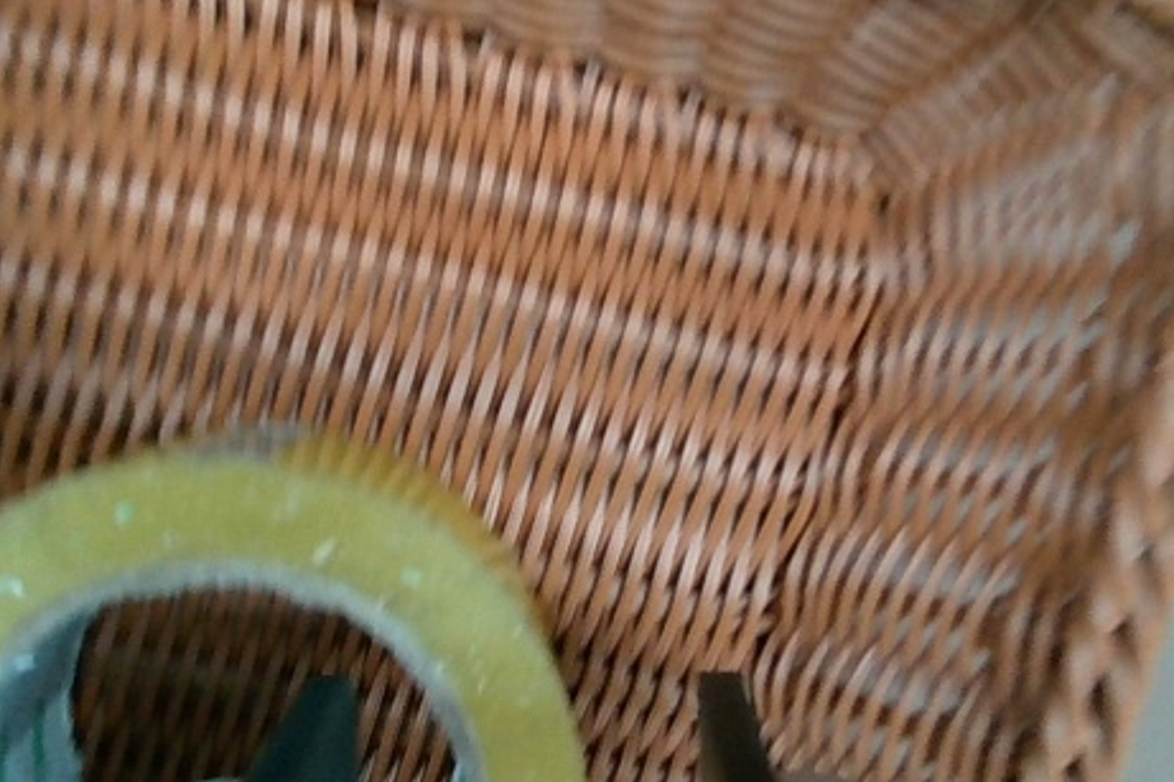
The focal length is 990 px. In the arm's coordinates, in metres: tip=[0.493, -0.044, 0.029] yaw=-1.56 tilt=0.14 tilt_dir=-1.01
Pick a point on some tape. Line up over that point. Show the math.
Tape: at (510, 640)
Where the gripper would land: (524, 721)
Gap right in the image ≈ -0.003 m
Gap up in the image ≈ 0.021 m
Image right, in the arm's axes = (cos(yaw), sin(yaw)) = (cos(-1.56), sin(-1.56)) = (0.011, -1.000)
Image up, in the arm's axes = (-sin(yaw), cos(yaw)) = (1.000, 0.011)
Move = gap right × image right + gap up × image up = -0.003 × (0.011, -1.000) + 0.021 × (1.000, 0.011) = (0.021, 0.003) m
New position = tip + move = (0.493, -0.044) + (0.021, 0.003) = (0.514, -0.041) m
Length of the move = √(0.021² + 0.003²) = 0.021 m
Lined up to begin with (within 0.02 m)? 0.021 ≥ 0.02, so no
